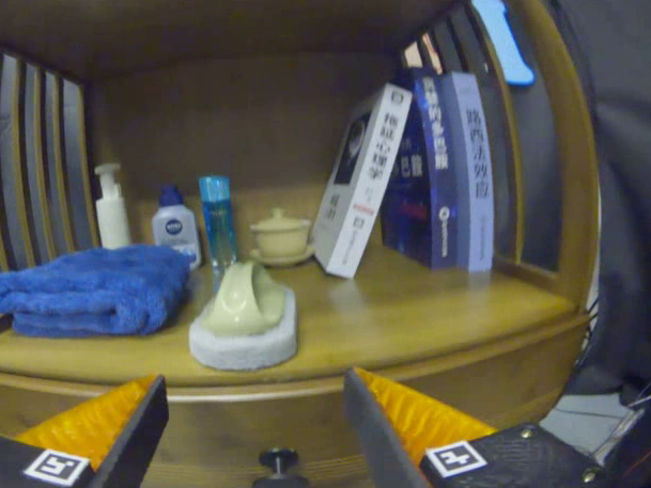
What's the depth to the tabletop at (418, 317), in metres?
approximately 0.28m
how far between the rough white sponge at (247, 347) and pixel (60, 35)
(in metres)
approximately 0.44m
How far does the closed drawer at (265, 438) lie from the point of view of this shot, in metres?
approximately 0.20m
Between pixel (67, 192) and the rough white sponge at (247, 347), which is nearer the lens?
the rough white sponge at (247, 347)
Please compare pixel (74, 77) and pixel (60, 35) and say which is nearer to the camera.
pixel (60, 35)
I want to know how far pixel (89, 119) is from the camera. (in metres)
approximately 0.45m
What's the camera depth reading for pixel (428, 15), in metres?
approximately 0.36m
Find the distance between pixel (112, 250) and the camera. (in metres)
approximately 0.34m
